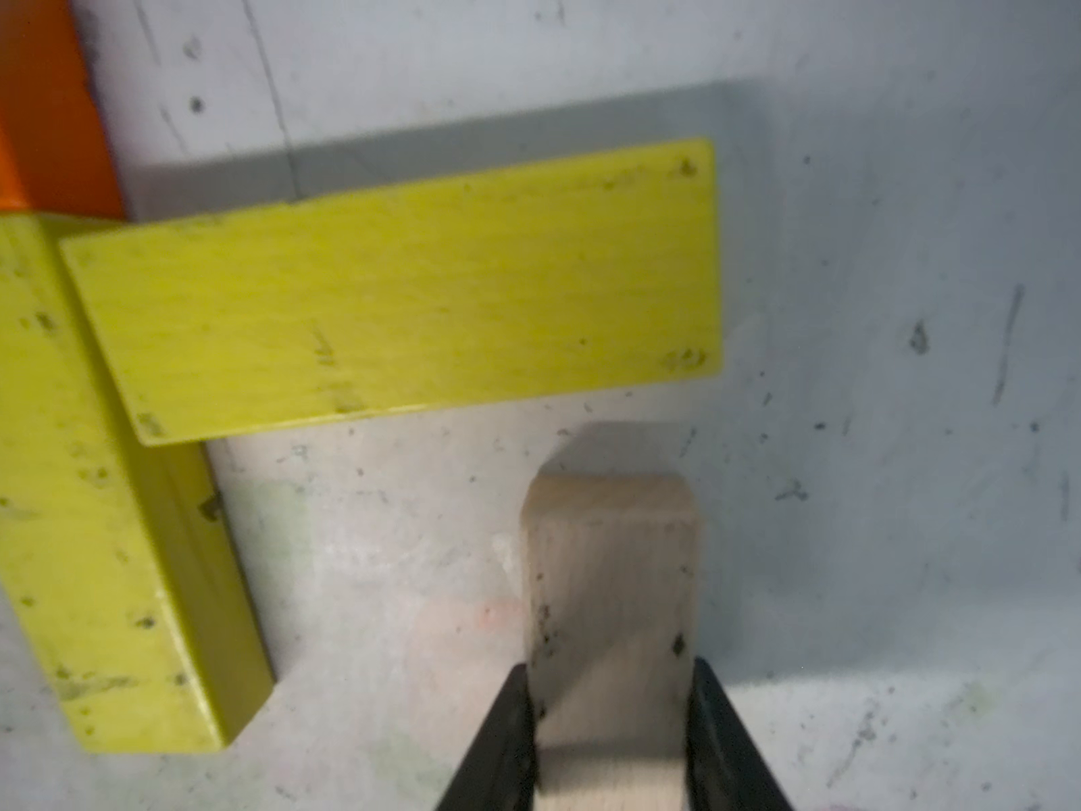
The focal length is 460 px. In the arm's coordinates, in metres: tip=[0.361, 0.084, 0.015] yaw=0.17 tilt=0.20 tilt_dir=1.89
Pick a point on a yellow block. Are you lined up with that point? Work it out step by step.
Yellow block: pixel (532, 280)
Where the gripper would land: (601, 680)
Error right in the picture ≈ -0.010 m
Error up in the picture ≈ 0.075 m
Picture right, in the arm's axes = (cos(yaw), sin(yaw)) = (cos(0.17), sin(0.17)) = (0.986, 0.169)
Picture up, in the arm's axes = (-sin(yaw), cos(yaw)) = (-0.169, 0.986)
Move = error right * picture right + error up * picture up = -0.010 * (0.986, 0.169) + 0.075 * (-0.169, 0.986) = (-0.023, 0.072) m
New position = tip + move = (0.361, 0.084) + (-0.023, 0.072) = (0.338, 0.156) m
Distance to move = sqrt((-0.023)^2 + 0.072^2) = 0.076 m
Lined up (within 0.02 m)? 0.076 >= 0.02, so no
